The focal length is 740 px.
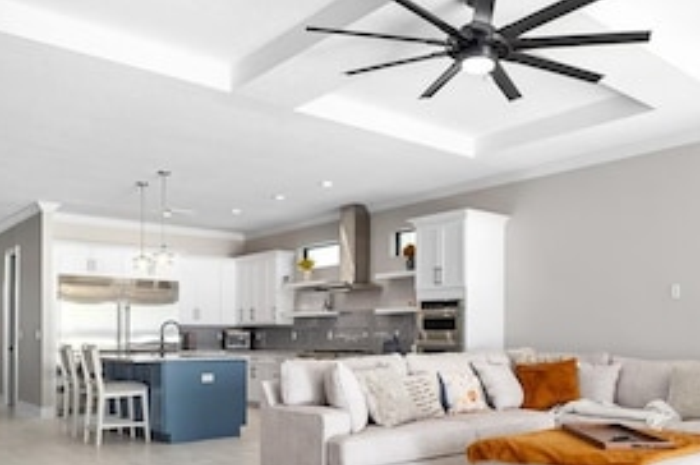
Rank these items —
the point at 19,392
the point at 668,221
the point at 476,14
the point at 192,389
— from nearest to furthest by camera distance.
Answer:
the point at 476,14 < the point at 668,221 < the point at 192,389 < the point at 19,392

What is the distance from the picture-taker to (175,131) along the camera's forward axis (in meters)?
6.05

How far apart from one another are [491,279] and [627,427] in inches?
144

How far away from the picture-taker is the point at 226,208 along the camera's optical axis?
973 cm

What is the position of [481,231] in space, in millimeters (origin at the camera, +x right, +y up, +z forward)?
(1350, 3, 7385)

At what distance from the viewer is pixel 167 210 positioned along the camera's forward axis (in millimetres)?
10064

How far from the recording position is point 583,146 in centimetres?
636

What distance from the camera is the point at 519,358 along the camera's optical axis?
21.3 feet

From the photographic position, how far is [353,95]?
18.6ft

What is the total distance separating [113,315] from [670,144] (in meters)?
8.10

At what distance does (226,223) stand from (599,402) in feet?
22.3

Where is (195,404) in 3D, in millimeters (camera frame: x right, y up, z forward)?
(-1424, -1658, 7235)

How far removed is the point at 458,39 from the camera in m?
3.35

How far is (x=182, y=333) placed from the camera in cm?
1193

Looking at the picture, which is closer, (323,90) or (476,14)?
(476,14)

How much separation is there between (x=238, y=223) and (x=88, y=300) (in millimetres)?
2268

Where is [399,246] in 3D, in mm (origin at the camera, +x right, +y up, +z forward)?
(645, -188, 9028)

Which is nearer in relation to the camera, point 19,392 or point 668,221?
point 668,221

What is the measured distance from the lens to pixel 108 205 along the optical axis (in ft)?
31.8

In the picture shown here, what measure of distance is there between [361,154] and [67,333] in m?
5.87

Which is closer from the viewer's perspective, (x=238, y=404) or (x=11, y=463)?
(x=11, y=463)

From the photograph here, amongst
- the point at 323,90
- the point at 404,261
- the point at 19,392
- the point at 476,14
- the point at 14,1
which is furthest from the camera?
the point at 19,392

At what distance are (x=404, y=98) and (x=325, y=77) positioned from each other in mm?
1117
